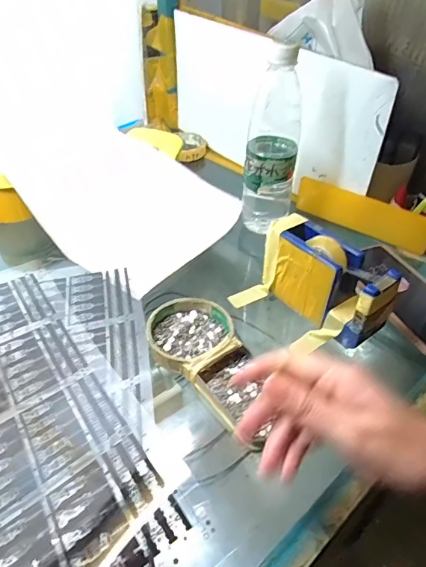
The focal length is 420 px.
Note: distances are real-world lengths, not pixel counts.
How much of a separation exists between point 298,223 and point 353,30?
1.003 ft

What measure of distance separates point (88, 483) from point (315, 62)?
53.2cm

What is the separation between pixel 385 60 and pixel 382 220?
0.907 ft

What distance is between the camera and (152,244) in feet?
1.783

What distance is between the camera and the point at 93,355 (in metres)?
0.394

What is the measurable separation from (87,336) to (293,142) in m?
0.345

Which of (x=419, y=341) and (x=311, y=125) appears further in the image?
(x=311, y=125)

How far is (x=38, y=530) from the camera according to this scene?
0.840ft

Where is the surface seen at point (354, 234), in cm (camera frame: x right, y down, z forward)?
(19.9, -6.9, 59.0)

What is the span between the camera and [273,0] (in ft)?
2.479

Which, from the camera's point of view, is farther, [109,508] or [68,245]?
[68,245]

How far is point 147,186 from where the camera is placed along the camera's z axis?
1.991ft

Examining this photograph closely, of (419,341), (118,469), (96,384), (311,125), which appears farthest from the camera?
(311,125)

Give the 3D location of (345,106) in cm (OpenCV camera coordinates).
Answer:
(16.9, -22.7, 53.6)

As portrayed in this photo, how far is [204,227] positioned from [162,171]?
0.124 metres

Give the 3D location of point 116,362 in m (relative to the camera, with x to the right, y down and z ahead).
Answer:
(-0.087, 0.072, 0.381)

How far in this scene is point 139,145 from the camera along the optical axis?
0.651 metres

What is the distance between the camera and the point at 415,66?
0.609 m

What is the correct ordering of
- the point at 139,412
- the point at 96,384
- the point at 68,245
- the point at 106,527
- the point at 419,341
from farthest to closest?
the point at 68,245, the point at 419,341, the point at 96,384, the point at 139,412, the point at 106,527

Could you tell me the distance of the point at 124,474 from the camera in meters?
0.272

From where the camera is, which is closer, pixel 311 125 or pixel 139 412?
pixel 139 412

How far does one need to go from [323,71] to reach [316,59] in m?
0.018

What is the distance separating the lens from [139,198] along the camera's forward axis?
59.7 centimetres
